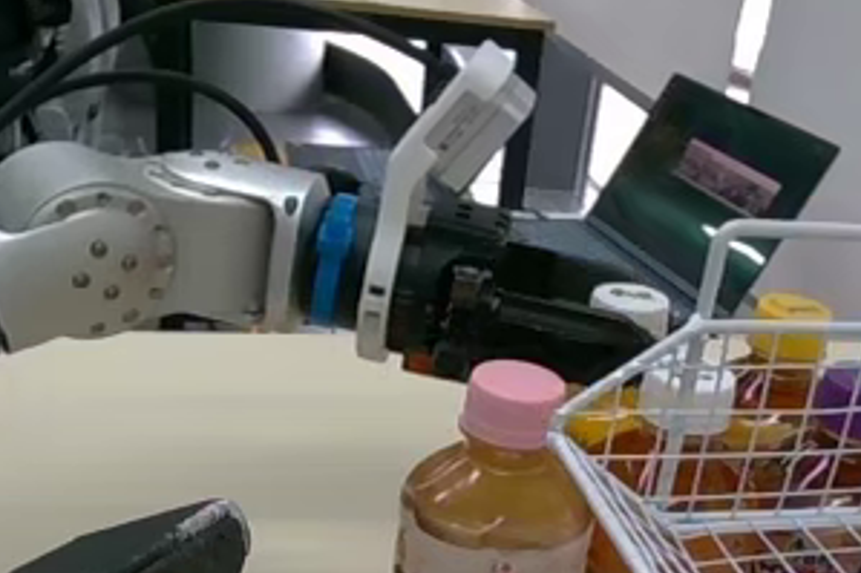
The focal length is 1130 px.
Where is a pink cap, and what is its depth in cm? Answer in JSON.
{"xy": [514, 398], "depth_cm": 33.8}
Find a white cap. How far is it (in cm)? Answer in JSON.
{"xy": [640, 303], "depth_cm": 40.6}
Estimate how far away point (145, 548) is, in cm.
8.0
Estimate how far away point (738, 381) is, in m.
0.37
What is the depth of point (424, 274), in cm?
39.4
